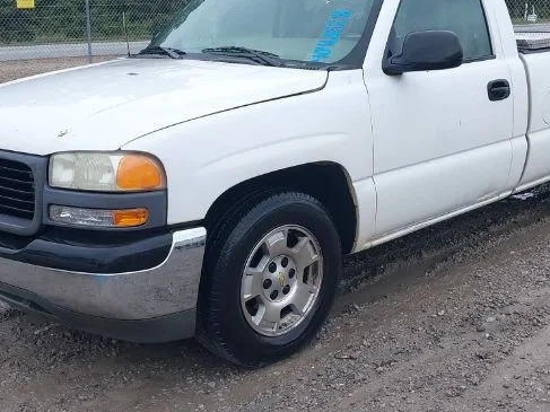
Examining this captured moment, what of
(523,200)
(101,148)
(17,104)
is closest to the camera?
(101,148)

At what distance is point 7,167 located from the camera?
140 inches

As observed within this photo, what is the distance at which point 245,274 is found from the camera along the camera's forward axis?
12.1 feet

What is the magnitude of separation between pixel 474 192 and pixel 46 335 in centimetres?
255

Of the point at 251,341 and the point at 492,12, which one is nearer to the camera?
the point at 251,341

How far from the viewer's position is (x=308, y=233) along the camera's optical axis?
12.9 ft

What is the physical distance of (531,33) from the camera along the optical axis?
623 cm

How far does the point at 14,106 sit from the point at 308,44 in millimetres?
1509

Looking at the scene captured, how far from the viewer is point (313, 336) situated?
416 cm

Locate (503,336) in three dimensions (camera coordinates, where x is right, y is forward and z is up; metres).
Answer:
(1.19, 4.25, -0.68)

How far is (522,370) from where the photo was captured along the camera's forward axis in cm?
387

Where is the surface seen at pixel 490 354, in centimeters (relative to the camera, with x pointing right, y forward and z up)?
(107, 404, -74)

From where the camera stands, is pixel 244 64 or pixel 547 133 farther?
pixel 547 133

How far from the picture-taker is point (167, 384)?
12.7 feet

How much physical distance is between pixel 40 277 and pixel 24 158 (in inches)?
19.3

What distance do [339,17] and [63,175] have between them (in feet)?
5.95

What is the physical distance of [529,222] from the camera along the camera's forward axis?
245 inches

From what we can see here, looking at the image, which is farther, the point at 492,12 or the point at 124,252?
the point at 492,12

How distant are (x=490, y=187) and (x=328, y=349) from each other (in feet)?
5.18

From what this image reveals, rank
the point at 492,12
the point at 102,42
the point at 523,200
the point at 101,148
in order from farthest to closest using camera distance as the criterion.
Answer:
1. the point at 102,42
2. the point at 523,200
3. the point at 492,12
4. the point at 101,148

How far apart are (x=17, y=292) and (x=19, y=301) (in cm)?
10

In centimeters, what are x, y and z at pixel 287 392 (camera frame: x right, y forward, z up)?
(6, 375, -84)

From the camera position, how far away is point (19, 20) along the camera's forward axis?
19.9 meters
